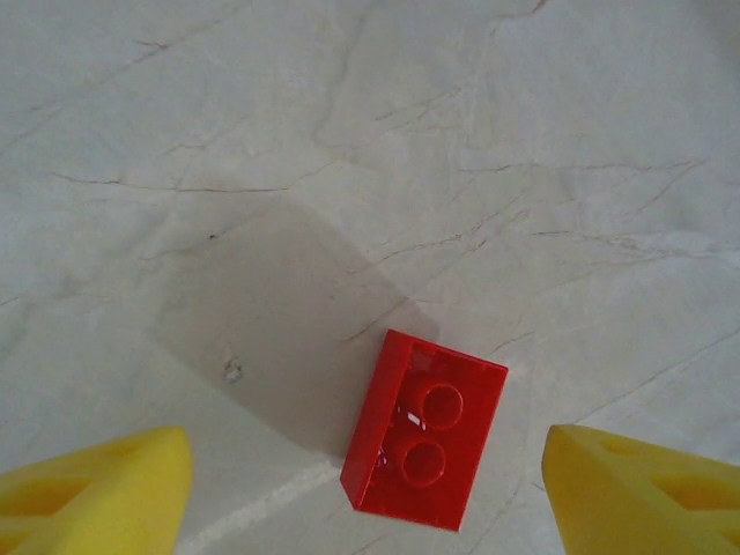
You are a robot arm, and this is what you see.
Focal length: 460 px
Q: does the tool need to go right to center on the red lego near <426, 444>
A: Yep.
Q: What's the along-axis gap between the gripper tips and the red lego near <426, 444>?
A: Roughly 2.4 centimetres.
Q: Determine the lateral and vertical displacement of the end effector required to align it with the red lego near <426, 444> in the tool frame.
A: Right 1.7 centimetres, down 2.4 centimetres.
